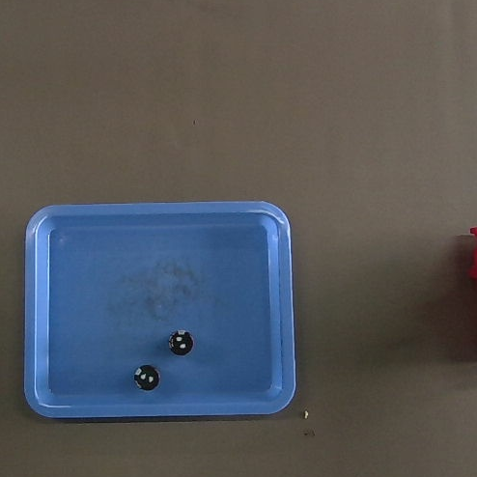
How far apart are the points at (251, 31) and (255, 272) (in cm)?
32.7
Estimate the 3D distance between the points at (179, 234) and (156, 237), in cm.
2.9
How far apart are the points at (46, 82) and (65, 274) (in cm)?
26.0
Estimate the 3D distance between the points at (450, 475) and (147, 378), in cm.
39.8
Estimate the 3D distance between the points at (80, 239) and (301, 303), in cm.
29.7
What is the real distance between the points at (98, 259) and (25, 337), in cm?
13.4
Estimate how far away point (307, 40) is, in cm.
88.9
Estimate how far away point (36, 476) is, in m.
0.825
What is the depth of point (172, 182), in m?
0.872
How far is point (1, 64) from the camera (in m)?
0.888
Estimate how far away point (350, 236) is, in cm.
85.7
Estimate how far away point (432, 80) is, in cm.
88.3
